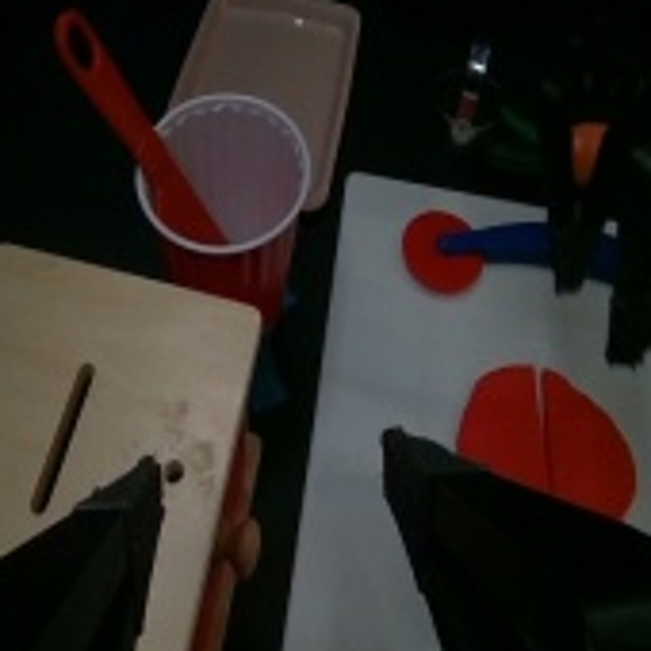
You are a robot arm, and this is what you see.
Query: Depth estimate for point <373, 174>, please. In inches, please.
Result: 19.6 inches.
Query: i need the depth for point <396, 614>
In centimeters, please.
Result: 34.3 centimeters.
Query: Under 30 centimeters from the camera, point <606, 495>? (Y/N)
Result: N.
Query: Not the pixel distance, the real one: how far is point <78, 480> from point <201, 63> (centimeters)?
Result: 37.3 centimeters.
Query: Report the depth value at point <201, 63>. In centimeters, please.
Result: 54.1 centimeters.
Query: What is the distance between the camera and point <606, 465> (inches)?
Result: 15.4 inches.
